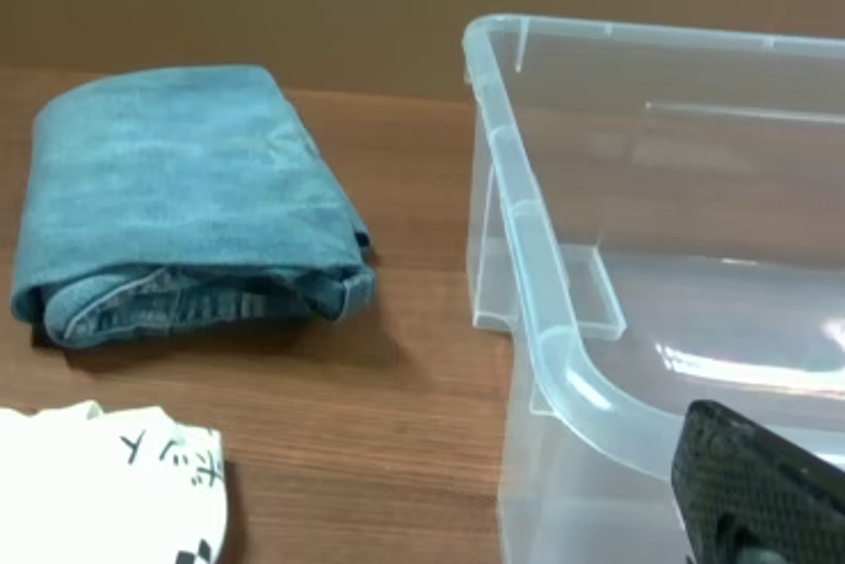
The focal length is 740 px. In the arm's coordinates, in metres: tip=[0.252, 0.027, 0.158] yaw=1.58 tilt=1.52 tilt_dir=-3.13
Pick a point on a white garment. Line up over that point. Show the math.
White garment: pixel (90, 503)
Where the gripper would land: below the image
Error right in the image ≈ -0.070 m
Error up in the image ≈ 0.092 m
Image right, in the arm's axes = (cos(yaw), sin(yaw)) = (cos(1.58), sin(1.58)) = (-0.009, 1.000)
Image up, in the arm's axes = (-sin(yaw), cos(yaw)) = (-1.000, -0.009)
Move = error right · image right + error up · image up = -0.070 · (-0.009, 1.000) + 0.092 · (-1.000, -0.009) = (-0.091, -0.071) m
New position = tip + move = (0.252, 0.027) + (-0.091, -0.071) = (0.161, -0.044) m
Length of the move = √((-0.091)² + (-0.071)²) = 0.115 m
Lined up to begin with (within 0.02 m)? 0.115 ≥ 0.02, so no
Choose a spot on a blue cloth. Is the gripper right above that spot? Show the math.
Blue cloth: pixel (192, 227)
Where the gripper would land: below the image
Error right in the image ≈ -0.058 m
Error up in the image ≈ 0.230 m
Image right, in the arm's axes = (cos(yaw), sin(yaw)) = (cos(1.58), sin(1.58)) = (-0.009, 1.000)
Image up, in the arm's axes = (-sin(yaw), cos(yaw)) = (-1.000, -0.009)
Move = error right · image right + error up · image up = -0.058 · (-0.009, 1.000) + 0.230 · (-1.000, -0.009) = (-0.229, -0.060) m
New position = tip + move = (0.252, 0.027) + (-0.229, -0.060) = (0.023, -0.033) m
Length of the move = √((-0.229)² + (-0.060)²) = 0.237 m
Lined up (within 0.02 m)? 0.237 ≥ 0.02, so no
